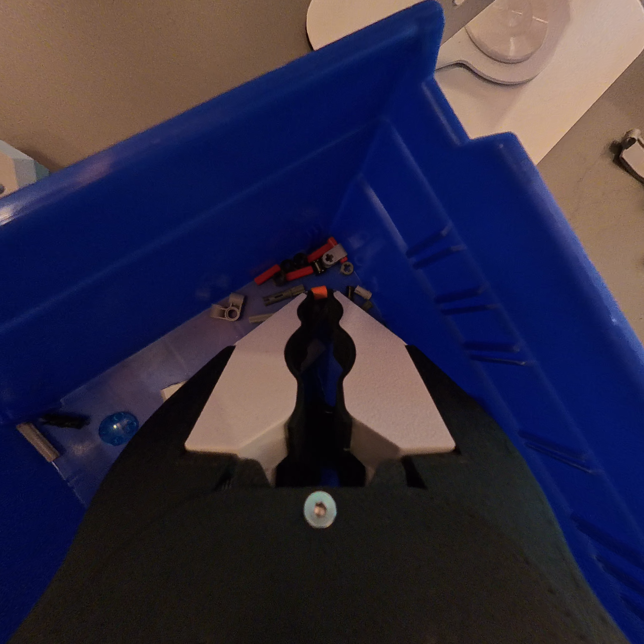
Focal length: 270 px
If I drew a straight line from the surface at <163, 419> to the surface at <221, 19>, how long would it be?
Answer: 0.215 metres
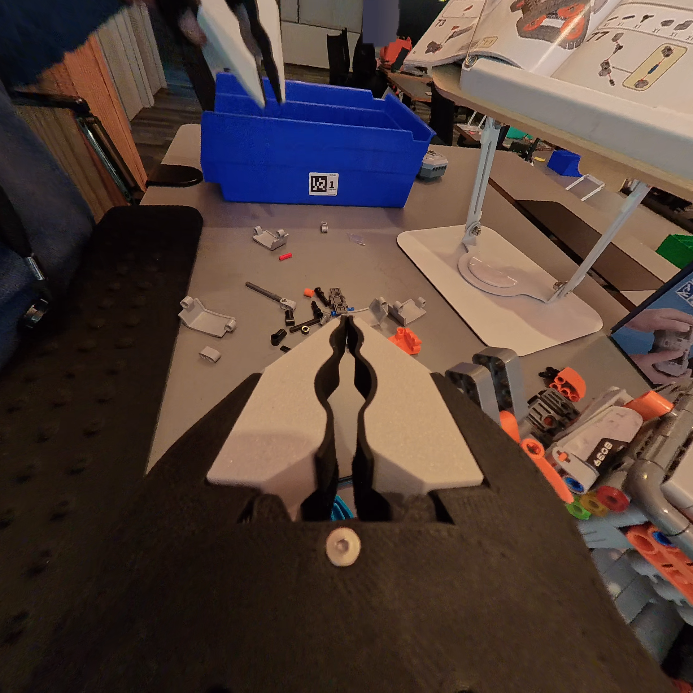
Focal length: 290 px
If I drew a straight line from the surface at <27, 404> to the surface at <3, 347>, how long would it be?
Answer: 0.049 metres
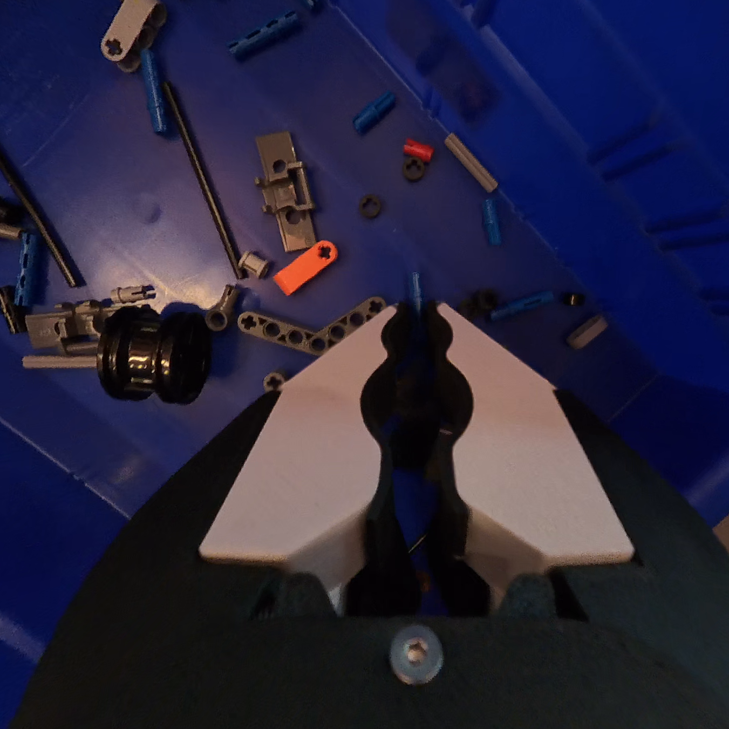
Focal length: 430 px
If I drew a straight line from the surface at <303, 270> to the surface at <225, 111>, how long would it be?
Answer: 0.057 metres
